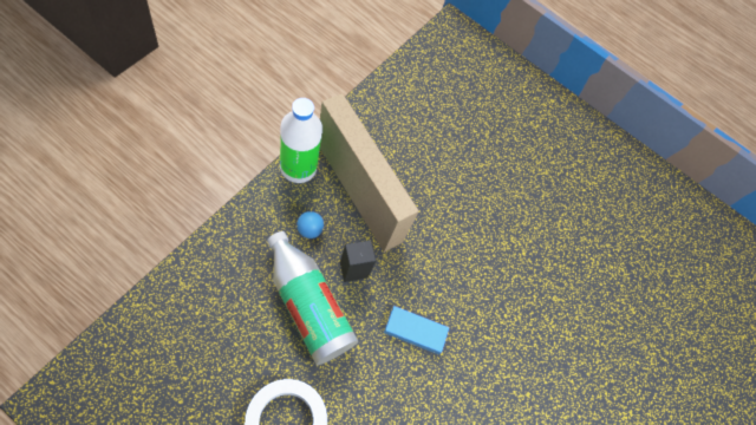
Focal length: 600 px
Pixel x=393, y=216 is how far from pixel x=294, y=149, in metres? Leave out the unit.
0.185
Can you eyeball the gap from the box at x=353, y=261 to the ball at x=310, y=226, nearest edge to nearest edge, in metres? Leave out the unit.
0.052
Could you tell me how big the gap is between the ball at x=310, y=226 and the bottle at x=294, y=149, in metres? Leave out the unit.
0.066
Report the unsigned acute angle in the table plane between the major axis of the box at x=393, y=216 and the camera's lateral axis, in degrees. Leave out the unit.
59
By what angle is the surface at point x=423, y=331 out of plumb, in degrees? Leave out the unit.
90
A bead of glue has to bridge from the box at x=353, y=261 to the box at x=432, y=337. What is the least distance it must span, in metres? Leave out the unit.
0.062
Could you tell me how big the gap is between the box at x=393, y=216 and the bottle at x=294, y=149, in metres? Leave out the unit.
0.019
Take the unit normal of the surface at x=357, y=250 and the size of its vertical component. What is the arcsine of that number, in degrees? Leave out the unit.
90
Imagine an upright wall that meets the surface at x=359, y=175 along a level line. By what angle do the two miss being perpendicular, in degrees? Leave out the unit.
90
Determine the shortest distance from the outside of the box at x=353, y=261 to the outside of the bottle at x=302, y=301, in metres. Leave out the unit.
0.033
